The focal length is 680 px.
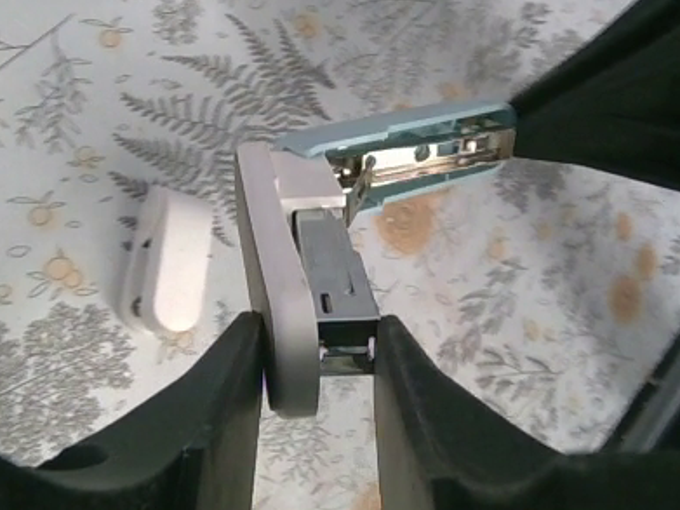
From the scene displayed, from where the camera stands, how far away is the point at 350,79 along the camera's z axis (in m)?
0.383

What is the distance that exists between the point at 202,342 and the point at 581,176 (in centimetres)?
31.0

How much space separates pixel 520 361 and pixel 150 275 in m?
0.268

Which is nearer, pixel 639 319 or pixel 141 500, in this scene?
pixel 141 500

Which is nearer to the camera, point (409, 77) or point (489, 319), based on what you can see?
point (409, 77)

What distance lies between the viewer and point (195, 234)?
29.4cm

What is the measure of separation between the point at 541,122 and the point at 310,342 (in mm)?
152

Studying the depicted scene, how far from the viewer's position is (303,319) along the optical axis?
13.0 cm

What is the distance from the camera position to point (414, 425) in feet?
0.283

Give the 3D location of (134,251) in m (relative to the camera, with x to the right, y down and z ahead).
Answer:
(-0.094, -0.002, 0.309)

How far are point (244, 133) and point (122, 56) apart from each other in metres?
0.069

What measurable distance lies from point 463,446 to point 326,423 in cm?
29.7

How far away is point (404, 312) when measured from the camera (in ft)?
1.310

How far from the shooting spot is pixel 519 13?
1.518ft

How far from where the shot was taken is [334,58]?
37.8 cm

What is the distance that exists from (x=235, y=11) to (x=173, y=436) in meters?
0.303

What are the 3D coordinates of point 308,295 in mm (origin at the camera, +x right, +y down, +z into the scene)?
(-6, 8, 134)

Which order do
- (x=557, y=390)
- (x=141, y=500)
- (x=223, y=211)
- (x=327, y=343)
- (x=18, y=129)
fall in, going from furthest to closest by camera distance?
1. (x=557, y=390)
2. (x=223, y=211)
3. (x=18, y=129)
4. (x=327, y=343)
5. (x=141, y=500)

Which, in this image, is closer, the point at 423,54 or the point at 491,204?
the point at 423,54

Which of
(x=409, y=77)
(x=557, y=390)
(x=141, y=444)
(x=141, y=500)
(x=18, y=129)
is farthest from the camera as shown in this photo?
(x=557, y=390)

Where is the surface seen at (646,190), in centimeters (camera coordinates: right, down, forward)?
(24.4, -5.1, 53.9)

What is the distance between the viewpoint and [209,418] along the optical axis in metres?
0.088

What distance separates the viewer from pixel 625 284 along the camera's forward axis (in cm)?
51.9
